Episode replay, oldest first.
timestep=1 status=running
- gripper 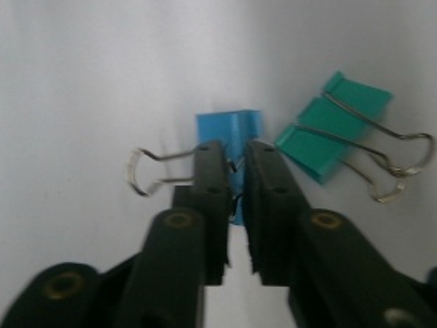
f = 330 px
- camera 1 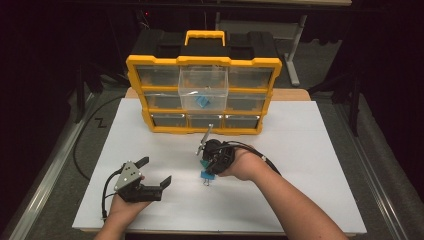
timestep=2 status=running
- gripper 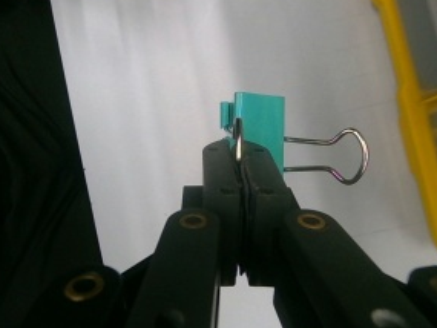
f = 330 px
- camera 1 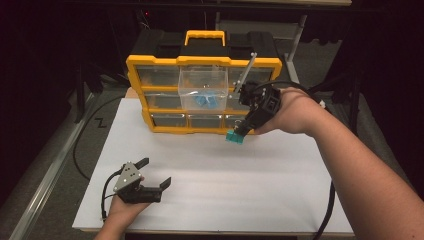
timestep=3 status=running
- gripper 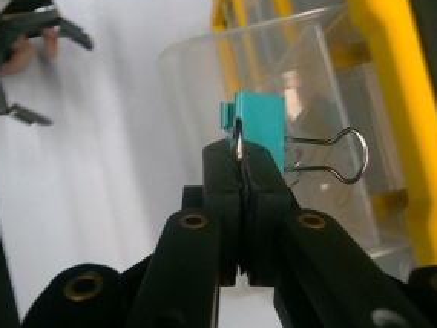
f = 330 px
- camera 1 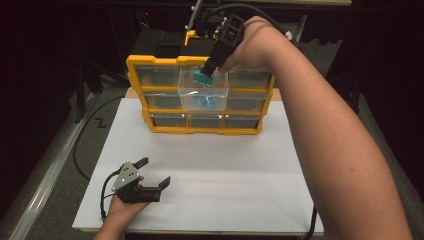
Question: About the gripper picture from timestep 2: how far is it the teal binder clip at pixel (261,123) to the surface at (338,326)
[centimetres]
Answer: About 8.5 centimetres

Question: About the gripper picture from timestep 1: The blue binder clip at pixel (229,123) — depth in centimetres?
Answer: About 12.9 centimetres

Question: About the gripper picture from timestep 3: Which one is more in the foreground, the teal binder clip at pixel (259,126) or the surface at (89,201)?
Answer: The teal binder clip at pixel (259,126)

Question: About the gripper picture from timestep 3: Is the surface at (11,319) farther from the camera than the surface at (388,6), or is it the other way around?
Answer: The surface at (11,319)

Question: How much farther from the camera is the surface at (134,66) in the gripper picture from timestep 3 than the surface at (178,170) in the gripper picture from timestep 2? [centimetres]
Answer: 9.7 centimetres

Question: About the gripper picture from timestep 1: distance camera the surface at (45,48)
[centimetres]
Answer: About 15.2 centimetres

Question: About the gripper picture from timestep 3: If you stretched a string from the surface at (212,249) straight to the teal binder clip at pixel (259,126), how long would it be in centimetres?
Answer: About 6.5 centimetres

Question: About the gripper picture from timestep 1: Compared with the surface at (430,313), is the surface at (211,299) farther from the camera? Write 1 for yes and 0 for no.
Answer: 1

